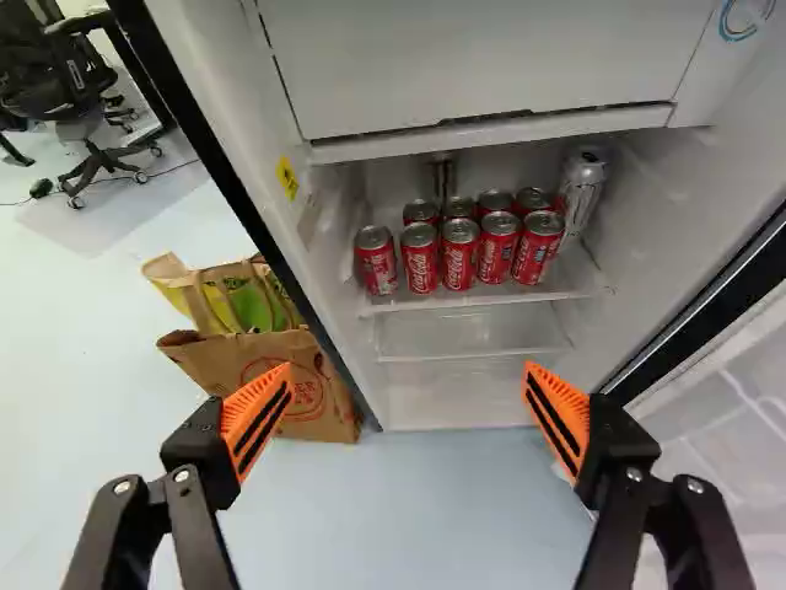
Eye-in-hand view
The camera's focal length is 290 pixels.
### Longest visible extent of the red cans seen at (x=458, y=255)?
around 11.0cm

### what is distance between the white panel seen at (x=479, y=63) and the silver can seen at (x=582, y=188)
around 26.5cm

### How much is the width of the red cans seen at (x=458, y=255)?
around 4.6cm

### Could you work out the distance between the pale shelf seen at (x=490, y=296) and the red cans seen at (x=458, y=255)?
around 9.3cm

